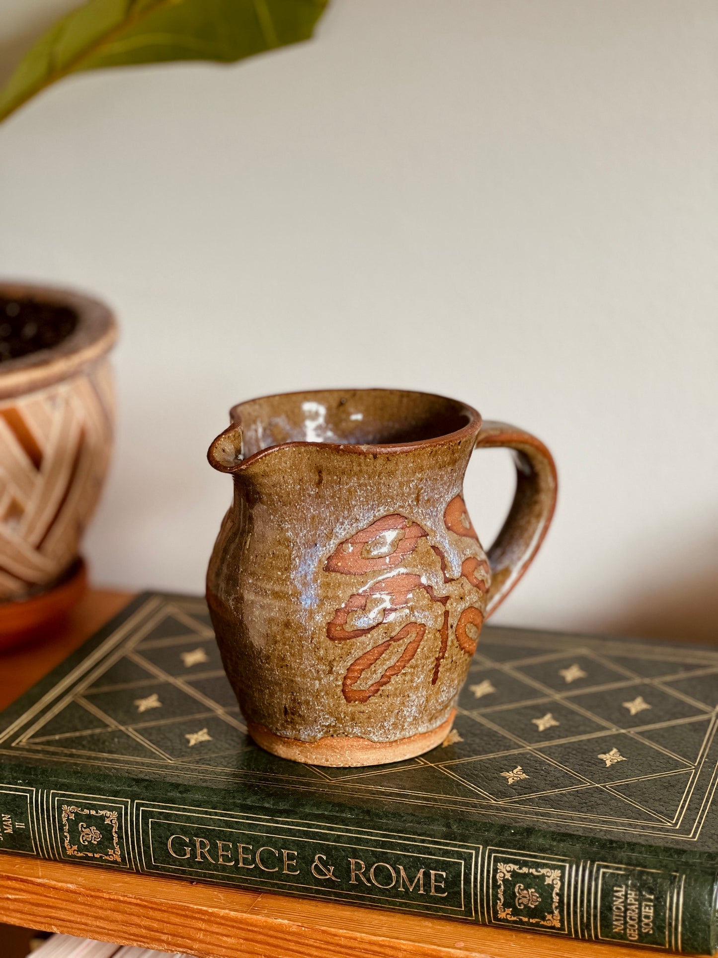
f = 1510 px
> To pick up the stoneware pitcher, how wide is it across?
~13.8 centimetres
> What size is the pitcher rim at (352, 447) along its longest edge?
~9.5 centimetres
> Hey, which is nearer the camera, the pitcher handle at (521, 507) or the pitcher rim at (352, 447)?
the pitcher rim
> Need to know how long the pitcher handle at (521, 507) is before moving on.
~7.4 centimetres
